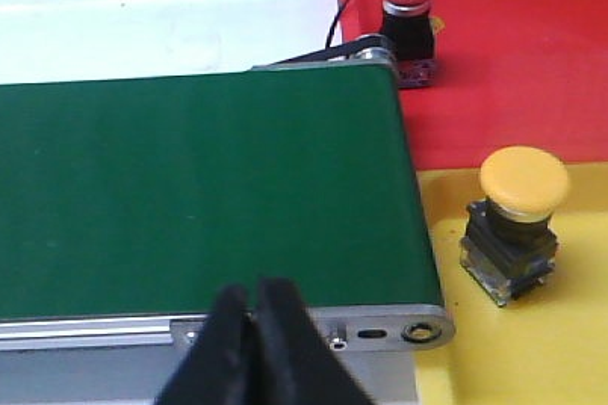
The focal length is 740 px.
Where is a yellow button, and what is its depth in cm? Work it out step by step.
Pixel: (522, 177)
Edge pixels: (497, 152), (554, 208)
Apparent span = sqrt((554 - 497)**2 + (208 - 152)**2) = 80 px
True span ~ 3.5 cm
Depth = focal length * true span / apparent span = 740 * 3.5 / 80 = 32.4 cm
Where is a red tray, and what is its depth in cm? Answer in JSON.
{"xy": [587, 43], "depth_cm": 50.1}
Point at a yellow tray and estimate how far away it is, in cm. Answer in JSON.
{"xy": [583, 398], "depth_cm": 33.1}
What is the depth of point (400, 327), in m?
0.30
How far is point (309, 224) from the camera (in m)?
0.33
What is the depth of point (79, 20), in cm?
57.0
